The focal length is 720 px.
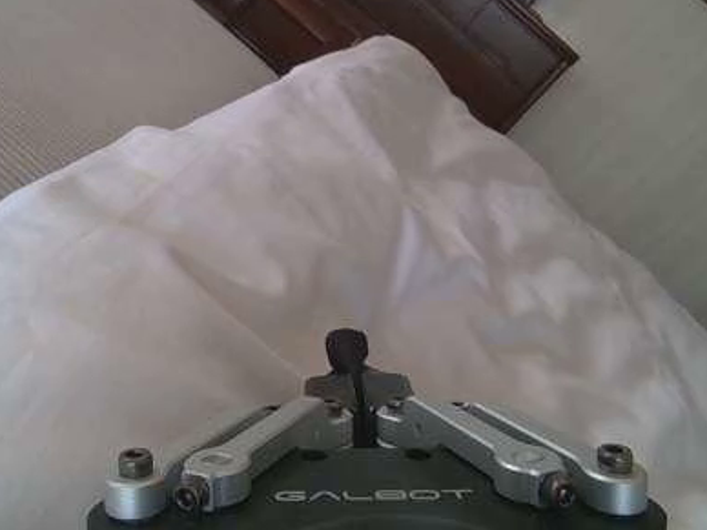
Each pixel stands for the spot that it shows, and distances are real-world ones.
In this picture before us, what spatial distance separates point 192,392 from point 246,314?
0.070 m

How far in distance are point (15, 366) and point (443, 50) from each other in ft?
9.089

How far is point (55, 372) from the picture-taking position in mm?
162

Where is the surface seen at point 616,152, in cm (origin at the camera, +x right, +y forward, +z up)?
(119.3, 329.9, 51.6)

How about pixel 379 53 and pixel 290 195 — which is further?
pixel 379 53

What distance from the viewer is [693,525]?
500 mm

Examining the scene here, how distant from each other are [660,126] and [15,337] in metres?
3.450

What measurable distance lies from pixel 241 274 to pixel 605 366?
0.477 m

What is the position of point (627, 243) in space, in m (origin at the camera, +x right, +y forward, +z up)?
(1.287, 3.446, 0.107)

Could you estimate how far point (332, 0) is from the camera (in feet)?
8.928

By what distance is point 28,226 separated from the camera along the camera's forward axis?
22.2 cm

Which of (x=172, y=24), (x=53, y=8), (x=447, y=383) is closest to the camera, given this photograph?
(x=447, y=383)

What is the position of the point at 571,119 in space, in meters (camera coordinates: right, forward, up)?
(0.983, 3.269, 0.662)

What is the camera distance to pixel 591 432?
51.3cm

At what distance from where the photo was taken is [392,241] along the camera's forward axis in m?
0.449

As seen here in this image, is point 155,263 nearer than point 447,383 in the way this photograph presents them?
Yes

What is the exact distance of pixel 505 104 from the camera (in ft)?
9.224

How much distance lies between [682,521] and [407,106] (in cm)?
57.5

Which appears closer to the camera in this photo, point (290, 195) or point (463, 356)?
point (290, 195)

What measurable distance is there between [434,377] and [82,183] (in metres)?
0.247

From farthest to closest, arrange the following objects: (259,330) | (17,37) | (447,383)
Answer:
(17,37) → (447,383) → (259,330)

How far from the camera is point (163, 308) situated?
21.1 centimetres

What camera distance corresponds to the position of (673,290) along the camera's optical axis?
11.510 feet
